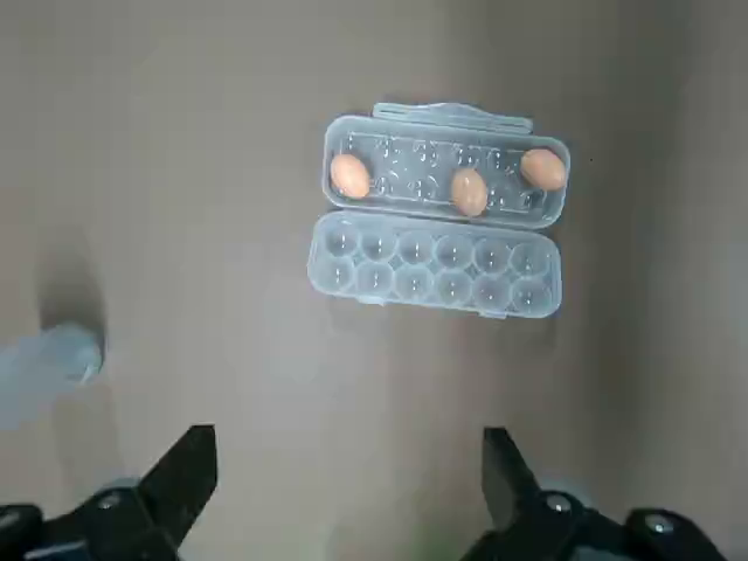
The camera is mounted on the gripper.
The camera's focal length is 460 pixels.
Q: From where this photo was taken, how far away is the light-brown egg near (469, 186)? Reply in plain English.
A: That's 54.5 cm.
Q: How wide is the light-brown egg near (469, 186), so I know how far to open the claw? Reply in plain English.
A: Roughly 4.2 cm.
